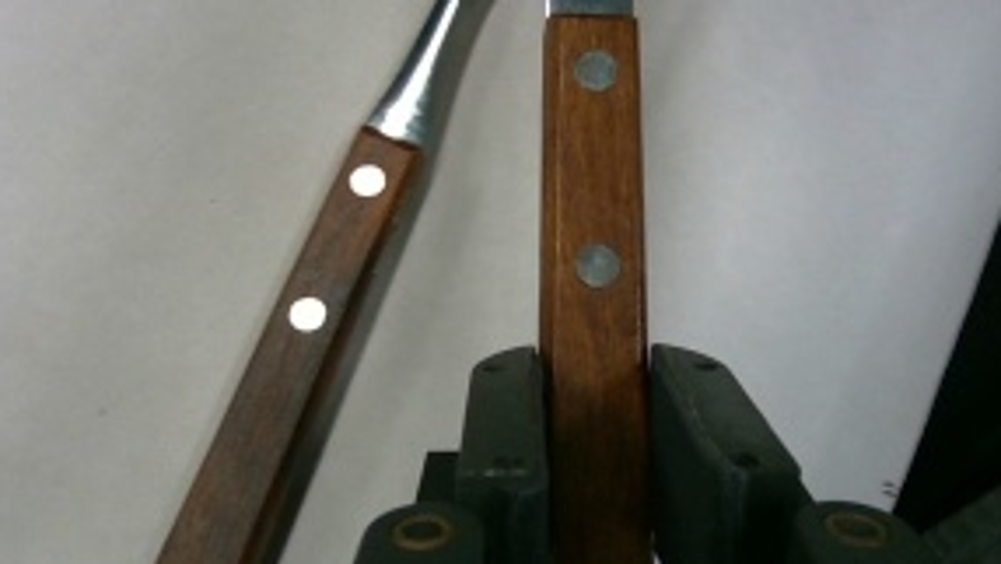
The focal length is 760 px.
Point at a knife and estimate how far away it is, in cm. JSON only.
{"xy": [596, 394], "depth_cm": 8.7}
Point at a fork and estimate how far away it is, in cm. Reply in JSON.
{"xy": [299, 359], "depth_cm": 13.4}
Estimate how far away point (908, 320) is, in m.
0.153
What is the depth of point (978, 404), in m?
0.220
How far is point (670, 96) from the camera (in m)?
0.156
